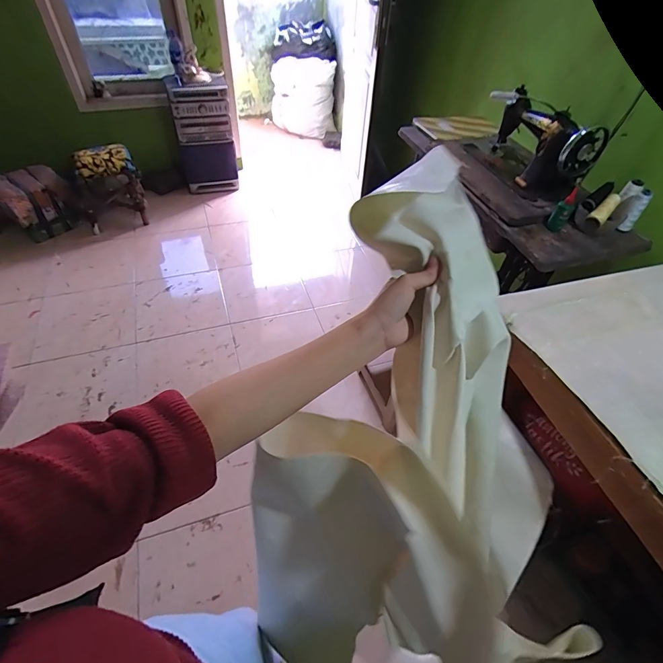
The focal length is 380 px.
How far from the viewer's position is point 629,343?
777mm

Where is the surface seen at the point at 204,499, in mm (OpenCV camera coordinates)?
(-404, 534, 1201)

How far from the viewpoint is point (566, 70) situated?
114.0cm

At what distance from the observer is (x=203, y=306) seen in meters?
1.75

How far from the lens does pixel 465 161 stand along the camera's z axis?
4.039ft

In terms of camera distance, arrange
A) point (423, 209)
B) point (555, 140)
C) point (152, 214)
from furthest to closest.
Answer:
point (152, 214)
point (555, 140)
point (423, 209)

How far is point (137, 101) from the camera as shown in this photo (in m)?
2.10

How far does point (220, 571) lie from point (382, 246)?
3.577 ft

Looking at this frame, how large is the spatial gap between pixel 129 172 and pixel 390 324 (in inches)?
82.17

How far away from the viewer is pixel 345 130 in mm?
2637

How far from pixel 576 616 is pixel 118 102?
2.97 metres

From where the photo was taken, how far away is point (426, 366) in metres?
0.41

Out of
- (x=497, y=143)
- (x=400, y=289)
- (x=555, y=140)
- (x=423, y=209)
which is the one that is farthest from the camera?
(x=497, y=143)

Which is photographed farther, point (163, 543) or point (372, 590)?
point (163, 543)

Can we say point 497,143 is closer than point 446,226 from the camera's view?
No

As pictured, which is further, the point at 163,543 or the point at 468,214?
the point at 163,543

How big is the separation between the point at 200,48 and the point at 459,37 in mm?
1210

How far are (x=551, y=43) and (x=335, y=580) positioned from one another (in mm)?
1552

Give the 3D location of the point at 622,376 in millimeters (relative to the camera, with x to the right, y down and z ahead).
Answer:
(556, 87, 725)

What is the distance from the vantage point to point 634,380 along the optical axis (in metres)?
0.72

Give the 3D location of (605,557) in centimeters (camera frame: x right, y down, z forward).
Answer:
(75.8, 62.4, 105.0)

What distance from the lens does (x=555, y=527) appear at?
3.210 feet

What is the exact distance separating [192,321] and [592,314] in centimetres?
147.6
